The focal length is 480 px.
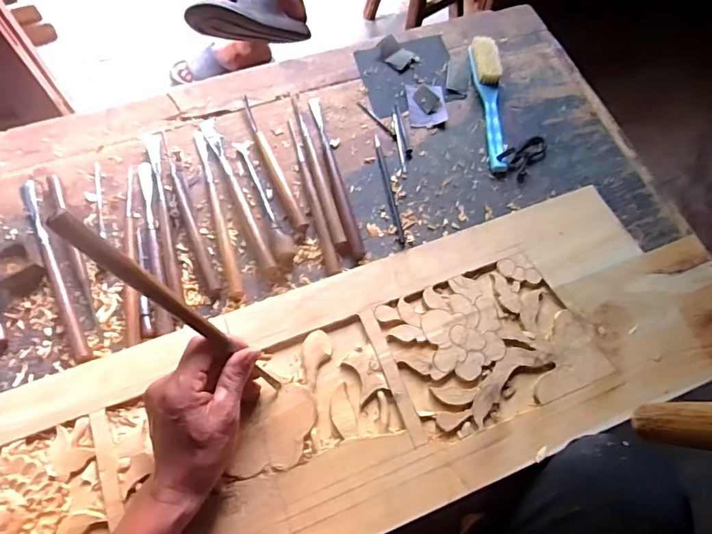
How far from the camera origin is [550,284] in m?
0.549

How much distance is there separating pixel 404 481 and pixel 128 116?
1.957 ft

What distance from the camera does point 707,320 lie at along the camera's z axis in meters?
0.540

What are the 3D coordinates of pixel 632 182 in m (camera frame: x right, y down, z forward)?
(0.385, -0.118, 0.670)

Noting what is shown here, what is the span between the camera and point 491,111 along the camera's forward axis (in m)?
0.686

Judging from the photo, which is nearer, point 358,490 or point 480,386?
point 358,490

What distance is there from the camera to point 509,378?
514mm

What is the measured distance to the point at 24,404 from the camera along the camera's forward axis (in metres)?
0.485

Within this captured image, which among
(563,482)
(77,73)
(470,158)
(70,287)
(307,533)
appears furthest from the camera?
(77,73)

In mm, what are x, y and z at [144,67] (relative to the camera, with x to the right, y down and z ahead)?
(-612, -577, 1393)

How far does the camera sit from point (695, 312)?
1.763ft

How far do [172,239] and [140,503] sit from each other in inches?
12.53

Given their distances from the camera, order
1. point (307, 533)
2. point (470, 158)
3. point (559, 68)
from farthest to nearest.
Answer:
point (559, 68) > point (470, 158) > point (307, 533)

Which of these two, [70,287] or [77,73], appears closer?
[70,287]

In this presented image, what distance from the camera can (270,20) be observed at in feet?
2.762

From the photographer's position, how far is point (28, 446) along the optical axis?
0.463 meters

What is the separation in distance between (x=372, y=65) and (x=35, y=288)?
545 millimetres

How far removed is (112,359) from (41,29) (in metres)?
1.328

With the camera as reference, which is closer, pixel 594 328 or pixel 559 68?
pixel 594 328

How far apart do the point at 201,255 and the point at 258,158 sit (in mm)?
158

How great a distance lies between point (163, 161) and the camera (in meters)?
0.646

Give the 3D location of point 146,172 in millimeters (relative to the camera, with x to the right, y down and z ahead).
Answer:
(-279, -127, 644)

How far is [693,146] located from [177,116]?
1243 mm
